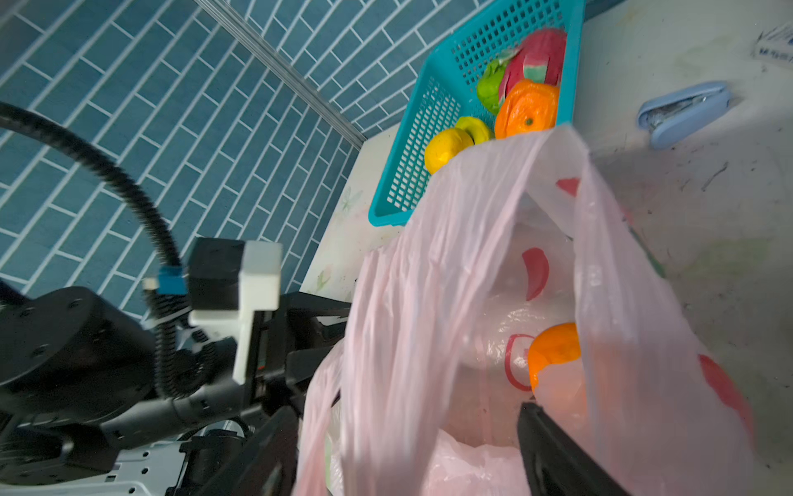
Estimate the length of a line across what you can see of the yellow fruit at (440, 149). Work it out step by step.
True size ~ 7.0 cm
Edge pixels: (425, 161), (465, 132)
Size in pixels = sqrt((465 - 425)**2 + (161 - 132)**2) = 49 px
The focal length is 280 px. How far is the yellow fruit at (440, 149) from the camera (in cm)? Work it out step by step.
Depth = focal length * true size / size in pixels = 280 * 7.0 / 49 = 40.0 cm
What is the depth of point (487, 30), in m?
0.449
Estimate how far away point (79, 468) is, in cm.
17.4
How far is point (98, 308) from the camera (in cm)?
14.6
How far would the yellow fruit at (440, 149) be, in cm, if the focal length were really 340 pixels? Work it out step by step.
Depth = focal length * true size / size in pixels = 340 * 7.0 / 49 = 48.6 cm
